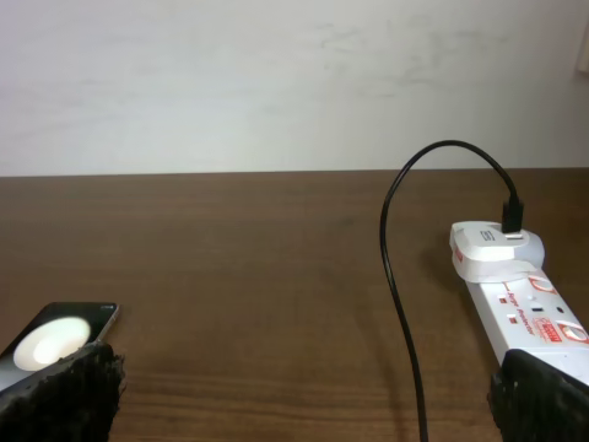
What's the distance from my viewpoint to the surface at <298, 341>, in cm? Somewhere near 32.5 centimetres.
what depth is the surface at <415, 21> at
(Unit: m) It's about 0.510 metres away.
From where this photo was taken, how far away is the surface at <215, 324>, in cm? Looks like 34.9 centimetres.
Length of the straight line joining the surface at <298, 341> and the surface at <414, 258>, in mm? Straight line: 162 millimetres.
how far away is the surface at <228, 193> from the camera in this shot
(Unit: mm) It's about 574 millimetres away.
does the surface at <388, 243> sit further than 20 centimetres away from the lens yep
